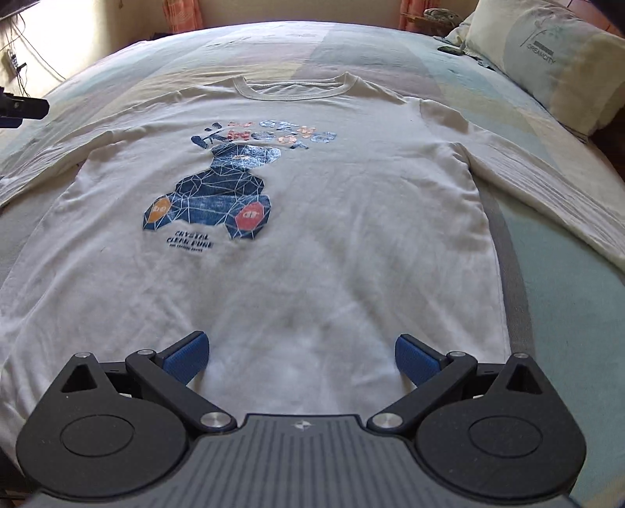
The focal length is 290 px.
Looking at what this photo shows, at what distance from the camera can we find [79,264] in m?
0.177

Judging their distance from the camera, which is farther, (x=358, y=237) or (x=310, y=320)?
(x=358, y=237)

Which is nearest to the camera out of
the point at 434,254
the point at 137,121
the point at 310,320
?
the point at 310,320

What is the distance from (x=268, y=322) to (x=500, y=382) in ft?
0.383

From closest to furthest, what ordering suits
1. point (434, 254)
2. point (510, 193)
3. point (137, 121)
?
point (434, 254) → point (510, 193) → point (137, 121)

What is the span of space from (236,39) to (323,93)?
80.6 centimetres

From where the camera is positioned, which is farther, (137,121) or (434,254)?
(137,121)

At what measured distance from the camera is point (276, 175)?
0.232 meters

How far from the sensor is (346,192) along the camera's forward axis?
8.56 inches

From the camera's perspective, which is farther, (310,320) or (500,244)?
(500,244)

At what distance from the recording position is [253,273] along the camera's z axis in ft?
0.570

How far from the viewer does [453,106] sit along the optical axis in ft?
1.226

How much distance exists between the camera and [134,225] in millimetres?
201

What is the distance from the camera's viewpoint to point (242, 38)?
32.50 inches

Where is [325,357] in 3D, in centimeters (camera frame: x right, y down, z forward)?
(1.2, 4.5, 14.2)

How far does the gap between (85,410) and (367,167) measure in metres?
0.251

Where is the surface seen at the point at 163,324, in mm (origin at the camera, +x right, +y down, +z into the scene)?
(-79, 32, 152)

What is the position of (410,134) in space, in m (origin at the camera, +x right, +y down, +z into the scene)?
(0.121, -0.149, 0.284)

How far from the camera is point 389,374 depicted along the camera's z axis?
13.6 cm

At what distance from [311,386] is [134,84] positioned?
0.730 metres

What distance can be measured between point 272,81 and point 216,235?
348 mm

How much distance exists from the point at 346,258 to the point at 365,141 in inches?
6.10

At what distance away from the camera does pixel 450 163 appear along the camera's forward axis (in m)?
0.233
